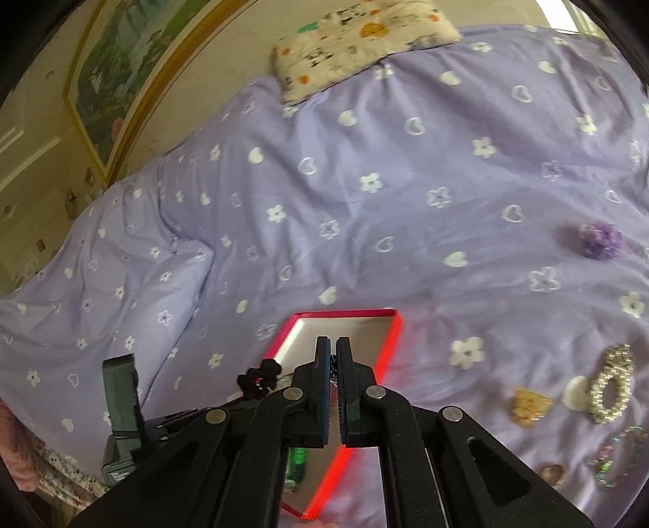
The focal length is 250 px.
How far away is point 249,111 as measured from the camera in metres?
0.501

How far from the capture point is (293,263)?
564mm

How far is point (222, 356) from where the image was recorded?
49.1cm

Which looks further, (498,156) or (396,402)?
(498,156)

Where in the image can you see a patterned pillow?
(357,36)

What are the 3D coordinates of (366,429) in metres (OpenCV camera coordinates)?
(0.011, 0.046, 0.066)

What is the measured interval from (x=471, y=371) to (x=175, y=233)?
997 millimetres

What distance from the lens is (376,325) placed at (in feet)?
1.160

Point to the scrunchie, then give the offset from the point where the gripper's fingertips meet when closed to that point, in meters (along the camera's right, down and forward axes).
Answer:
(259, 375), offset (-0.075, 0.067, 0.116)

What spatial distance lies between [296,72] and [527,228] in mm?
588

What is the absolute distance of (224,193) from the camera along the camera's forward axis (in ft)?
2.017

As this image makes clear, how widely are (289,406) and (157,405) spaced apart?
63.4 centimetres

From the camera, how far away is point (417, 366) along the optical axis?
0.273m

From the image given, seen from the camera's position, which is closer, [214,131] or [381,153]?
[381,153]

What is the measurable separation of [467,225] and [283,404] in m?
0.413

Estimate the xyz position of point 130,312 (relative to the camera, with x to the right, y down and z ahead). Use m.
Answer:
(-0.637, 0.108, 0.605)

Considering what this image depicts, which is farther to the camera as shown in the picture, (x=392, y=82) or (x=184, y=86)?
(x=184, y=86)

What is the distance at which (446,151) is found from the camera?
39.9 centimetres

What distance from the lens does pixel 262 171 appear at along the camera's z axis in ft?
1.766
